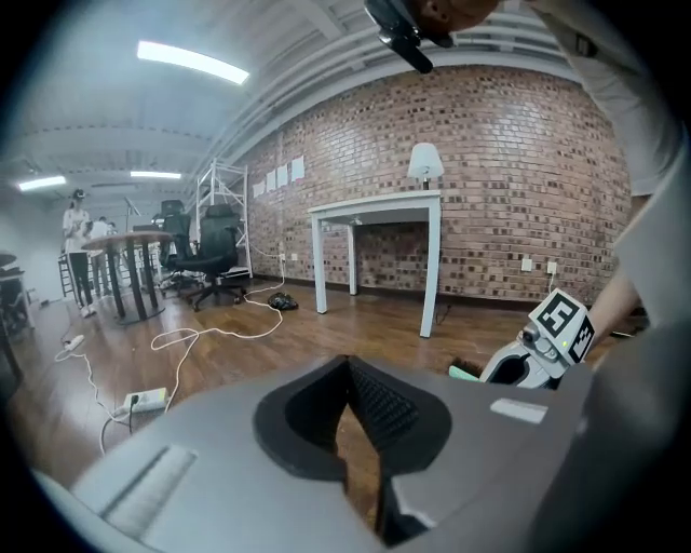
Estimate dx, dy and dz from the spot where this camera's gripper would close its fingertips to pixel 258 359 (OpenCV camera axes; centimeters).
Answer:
(-41.3, 34.1, 55.8)

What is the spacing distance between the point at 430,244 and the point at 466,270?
0.71 m

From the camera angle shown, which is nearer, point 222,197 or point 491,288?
point 491,288

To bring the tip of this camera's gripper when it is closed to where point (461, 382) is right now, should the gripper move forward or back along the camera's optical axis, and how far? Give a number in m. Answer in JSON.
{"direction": "back", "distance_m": 0.054}

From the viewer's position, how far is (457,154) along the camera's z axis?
98.8 centimetres

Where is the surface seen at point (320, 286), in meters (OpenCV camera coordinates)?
(-0.178, 0.080, 1.173)

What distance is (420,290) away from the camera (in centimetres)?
136.0

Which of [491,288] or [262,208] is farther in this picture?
[262,208]

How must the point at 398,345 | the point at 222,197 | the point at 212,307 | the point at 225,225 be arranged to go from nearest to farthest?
the point at 398,345 → the point at 212,307 → the point at 225,225 → the point at 222,197

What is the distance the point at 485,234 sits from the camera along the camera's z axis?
102.1 centimetres

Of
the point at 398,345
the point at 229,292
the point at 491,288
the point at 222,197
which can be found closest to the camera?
the point at 398,345

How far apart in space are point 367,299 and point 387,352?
2.523 feet

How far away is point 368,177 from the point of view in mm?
1403

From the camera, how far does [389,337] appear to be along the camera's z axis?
2.796 feet

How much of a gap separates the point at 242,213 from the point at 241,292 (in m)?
1.63

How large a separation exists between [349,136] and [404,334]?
74.72 inches

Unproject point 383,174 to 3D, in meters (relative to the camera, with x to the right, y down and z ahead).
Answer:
(0.360, -0.931, 1.329)

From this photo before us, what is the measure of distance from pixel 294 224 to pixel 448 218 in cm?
170.4

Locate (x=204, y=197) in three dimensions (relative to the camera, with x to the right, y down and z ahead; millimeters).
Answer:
(-2702, -1525, 2383)

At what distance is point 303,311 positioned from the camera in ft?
4.08

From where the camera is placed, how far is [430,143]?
106.8 cm

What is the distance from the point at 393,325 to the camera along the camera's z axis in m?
0.98

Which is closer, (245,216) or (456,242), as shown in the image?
(456,242)

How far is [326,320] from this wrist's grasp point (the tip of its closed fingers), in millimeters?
1028

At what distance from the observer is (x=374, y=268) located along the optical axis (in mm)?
1544

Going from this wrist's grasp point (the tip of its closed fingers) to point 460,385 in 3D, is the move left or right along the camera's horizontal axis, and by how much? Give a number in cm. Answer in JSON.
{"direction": "right", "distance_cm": 4.4}

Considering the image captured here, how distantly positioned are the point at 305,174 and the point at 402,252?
1.47 m
